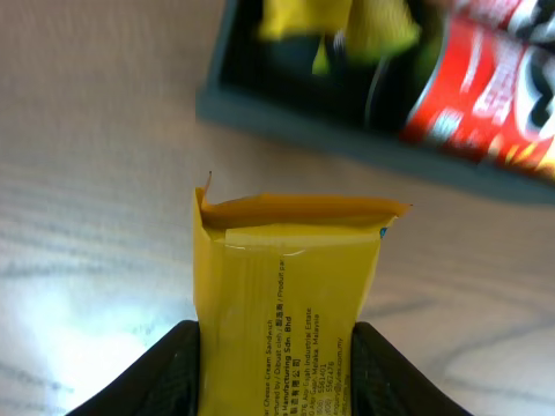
Input: Tell me how far into the scene the point at (139, 207) sits, measured from the camera. I need it in mm. Leave out the unit.
Output: 206
Input: Where along the depth axis is the point at (468, 230), counting from the camera, in mm? Leave out the unit.
Output: 250
Input: Estimate the true distance between the point at (468, 230) and the point at (153, 102). I need it in mm. Leave out the unit.
Output: 213
Input: What's the distance from my viewpoint to the point at (175, 93), in mm? Leave out the unit.
Output: 205
Input: Estimate the camera's range to the point at (547, 19). I need it in mm. Leave out the unit.
Output: 194
Input: What depth does the camera see the point at (6, 116) at, in mm? Leave out the unit.
Output: 189
